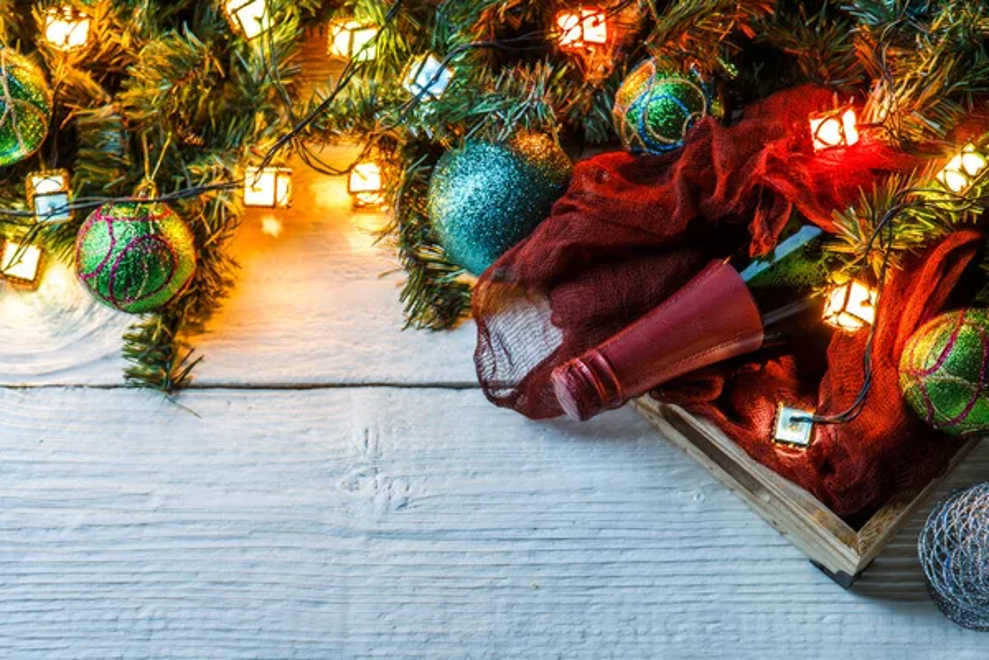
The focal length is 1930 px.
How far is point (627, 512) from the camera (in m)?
1.073
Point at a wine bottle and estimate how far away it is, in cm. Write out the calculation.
Pixel: (679, 335)
Edge pixels: (557, 401), (818, 236)
Size in pixels = sqrt((818 - 557)^2 + (401 - 236)^2) = 309 px
Actual size: about 15.6 cm
Distance from the camera = focal length * actual size / size in pixels = 1930 * 15.6 / 309 = 97.4 cm
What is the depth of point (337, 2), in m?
1.089
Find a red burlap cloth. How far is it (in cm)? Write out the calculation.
Pixel: (696, 226)
Edge pixels: (538, 231), (948, 439)
Size in pixels = sqrt((948 - 538)^2 + (439 - 231)^2) = 460 px
Actual size: about 24.0 cm
Distance from the camera = focal length * actual size / size in pixels = 1930 * 24.0 / 460 = 100.7 cm
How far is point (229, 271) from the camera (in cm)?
110.0
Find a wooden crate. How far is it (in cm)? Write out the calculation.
Pixel: (788, 495)
Edge pixels: (633, 403), (887, 542)
Size in pixels = sqrt((887 - 633)^2 + (542 - 403)^2) = 290 px
Actual size: about 15.4 cm
Distance from the camera = focal length * actual size / size in pixels = 1930 * 15.4 / 290 = 102.5 cm
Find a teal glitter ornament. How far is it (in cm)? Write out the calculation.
Pixel: (495, 195)
Edge pixels: (440, 240), (557, 144)
Size in pixels = sqrt((557 - 440)^2 + (240 - 144)^2) = 151 px
Actual size: about 8.0 cm
Distance from the camera = focal length * actual size / size in pixels = 1930 * 8.0 / 151 = 102.3 cm
